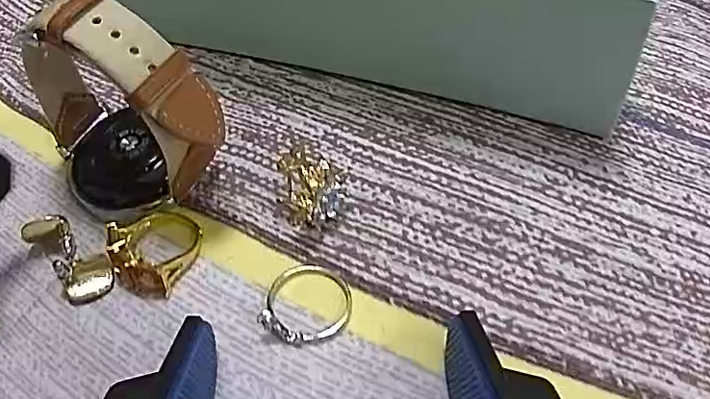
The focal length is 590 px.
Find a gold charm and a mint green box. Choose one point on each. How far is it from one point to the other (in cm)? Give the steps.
Gold charm: pixel (316, 184), depth ≈ 14.2 cm
Mint green box: pixel (551, 40), depth ≈ 14.1 cm
Offset across the image ≈ 7.0 cm
Depth offset = 14.2 − 14.1 = 0.1 cm
Total distance = √(offset across the image² + depth offset²) = √(7.0² + 0.1²) = 7.0 cm
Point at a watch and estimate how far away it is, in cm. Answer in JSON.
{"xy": [134, 158], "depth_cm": 15.7}
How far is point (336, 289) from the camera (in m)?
0.137
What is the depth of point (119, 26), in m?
0.125
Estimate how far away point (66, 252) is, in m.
0.145
